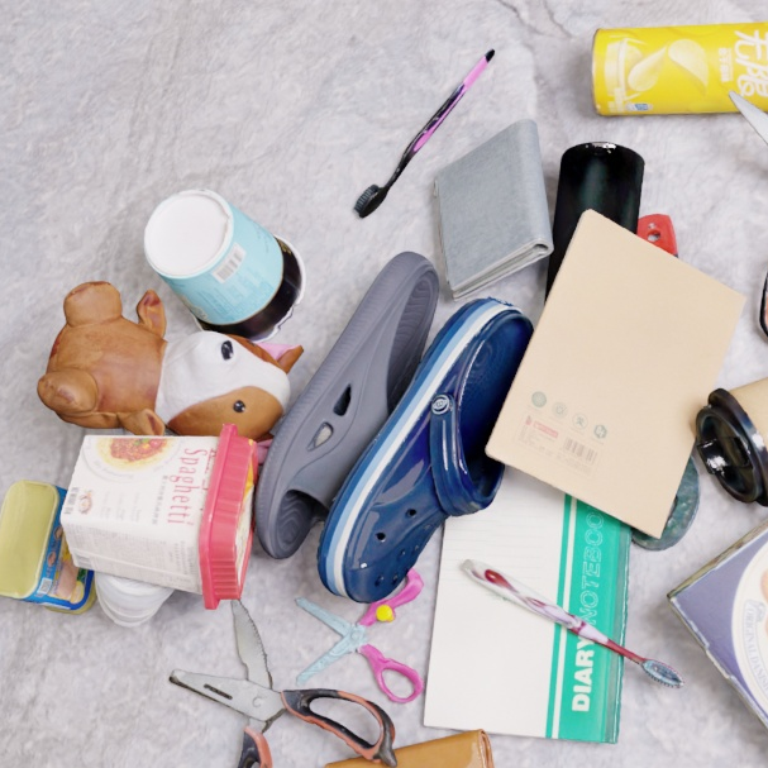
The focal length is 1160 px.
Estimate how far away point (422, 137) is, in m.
1.006
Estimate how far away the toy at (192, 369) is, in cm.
91.3
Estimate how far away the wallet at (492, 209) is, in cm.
94.7
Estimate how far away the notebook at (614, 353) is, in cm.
86.0
